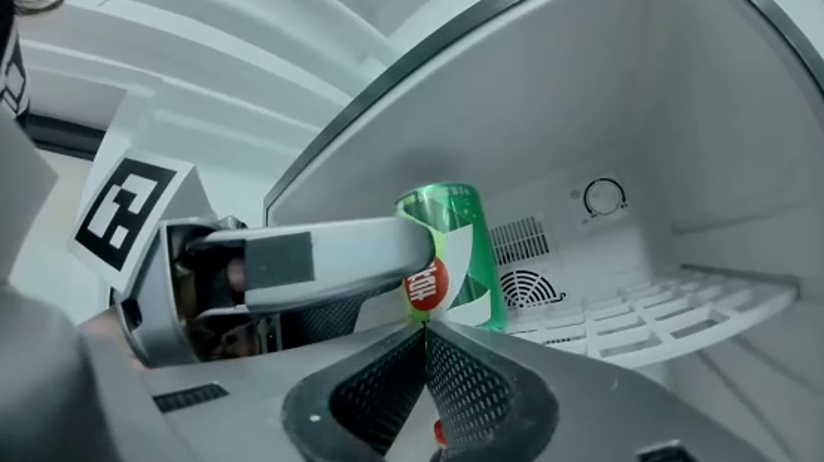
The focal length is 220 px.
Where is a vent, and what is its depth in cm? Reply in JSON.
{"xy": [518, 241], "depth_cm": 26.4}
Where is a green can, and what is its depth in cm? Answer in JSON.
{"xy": [458, 288], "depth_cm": 11.6}
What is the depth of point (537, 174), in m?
0.24
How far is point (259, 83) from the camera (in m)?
0.74
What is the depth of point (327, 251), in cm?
8.0
